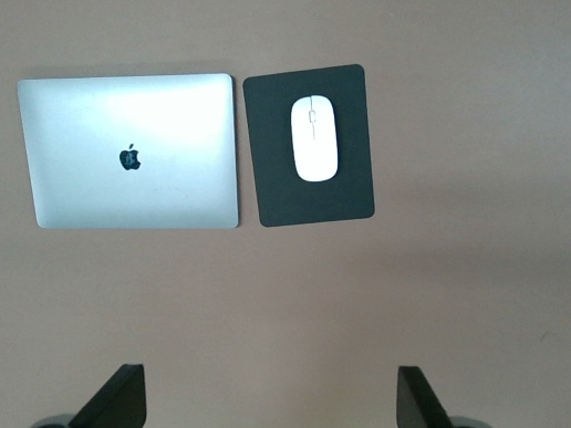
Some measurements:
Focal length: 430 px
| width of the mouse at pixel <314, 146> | 59 millimetres |
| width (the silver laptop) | 209 millimetres |
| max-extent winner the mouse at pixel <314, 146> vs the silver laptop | the silver laptop |
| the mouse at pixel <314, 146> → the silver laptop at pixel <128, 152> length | 261 millimetres |
